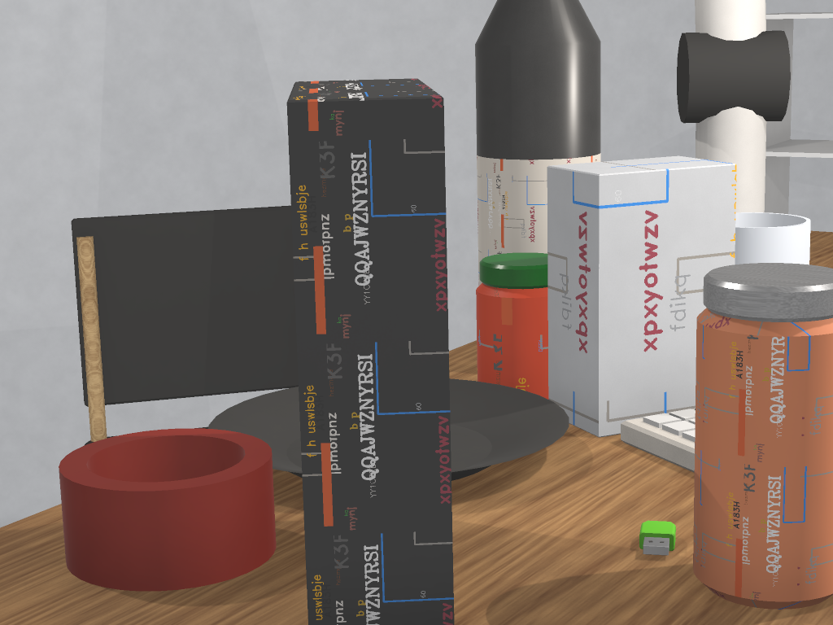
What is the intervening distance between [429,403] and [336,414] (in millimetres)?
38

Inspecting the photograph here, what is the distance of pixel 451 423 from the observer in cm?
92.5

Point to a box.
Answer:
(631, 282)

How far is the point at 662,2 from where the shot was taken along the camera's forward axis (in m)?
3.719

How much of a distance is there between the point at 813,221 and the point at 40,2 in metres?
2.053

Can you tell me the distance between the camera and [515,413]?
91.1 cm

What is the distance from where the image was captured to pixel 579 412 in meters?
0.919

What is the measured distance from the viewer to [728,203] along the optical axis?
0.911m

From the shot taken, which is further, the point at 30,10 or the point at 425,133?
the point at 30,10

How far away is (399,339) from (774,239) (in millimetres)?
501

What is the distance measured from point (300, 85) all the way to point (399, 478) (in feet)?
0.632

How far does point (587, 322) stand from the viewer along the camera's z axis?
899 millimetres

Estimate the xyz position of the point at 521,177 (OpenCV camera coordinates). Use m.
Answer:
(0.072, -0.093, 1.018)

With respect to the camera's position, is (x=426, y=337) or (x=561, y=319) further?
(x=561, y=319)

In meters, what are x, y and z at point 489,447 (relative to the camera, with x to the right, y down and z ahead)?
(0.043, 0.079, 0.874)

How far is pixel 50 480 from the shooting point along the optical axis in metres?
3.522

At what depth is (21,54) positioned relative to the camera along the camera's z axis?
3.323m

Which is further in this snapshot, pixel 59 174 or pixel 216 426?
pixel 59 174
